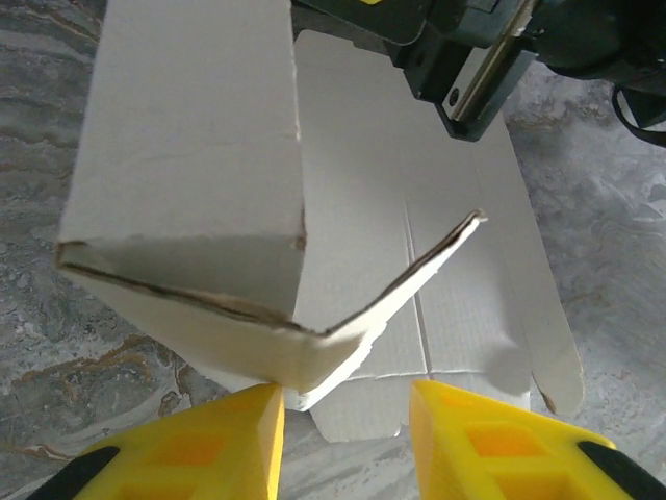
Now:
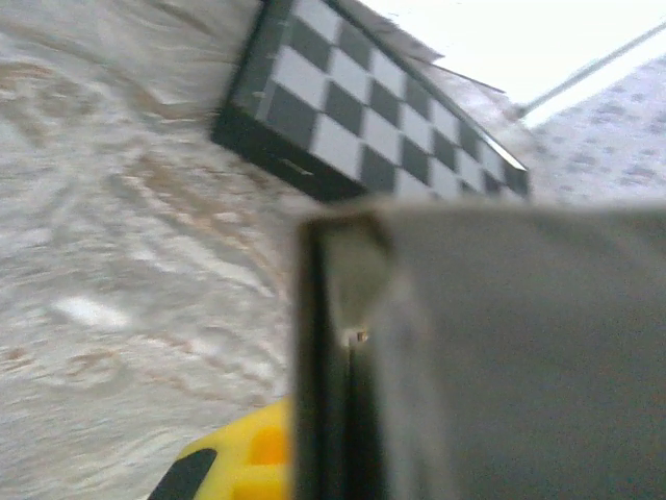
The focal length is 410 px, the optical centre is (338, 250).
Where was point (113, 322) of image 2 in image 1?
out of view
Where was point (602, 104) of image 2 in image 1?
out of view
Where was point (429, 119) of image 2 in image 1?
out of view
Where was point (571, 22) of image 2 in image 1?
out of view
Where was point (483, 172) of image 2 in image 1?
out of view
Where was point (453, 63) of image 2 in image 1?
out of view
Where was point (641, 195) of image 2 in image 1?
out of view
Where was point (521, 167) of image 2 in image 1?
out of view
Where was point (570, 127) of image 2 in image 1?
out of view
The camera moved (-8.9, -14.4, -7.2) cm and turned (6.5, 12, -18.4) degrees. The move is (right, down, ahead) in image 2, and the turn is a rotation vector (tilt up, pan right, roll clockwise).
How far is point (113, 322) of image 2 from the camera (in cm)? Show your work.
In image 1: out of view, so can't triangulate
Depth by eye: about 20.1 cm
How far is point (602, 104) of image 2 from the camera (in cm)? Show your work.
In image 1: out of view, so can't triangulate
Depth by eye: about 68.9 cm
